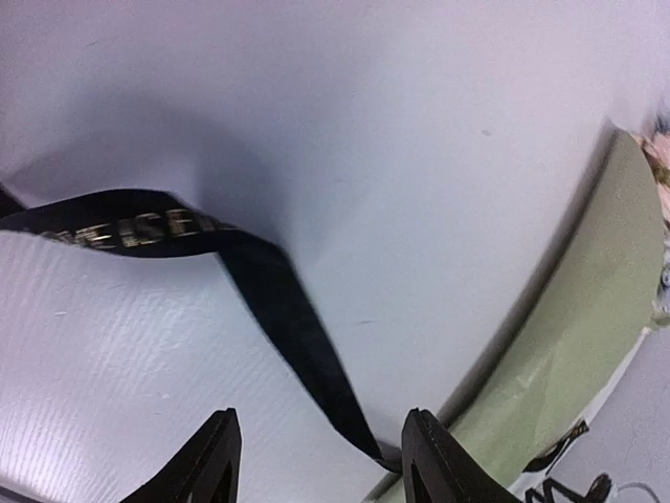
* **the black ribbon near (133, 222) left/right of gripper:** Left
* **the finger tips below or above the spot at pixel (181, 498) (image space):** Above
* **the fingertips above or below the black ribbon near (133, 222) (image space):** Below
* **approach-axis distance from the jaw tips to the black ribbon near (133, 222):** 0.04 m
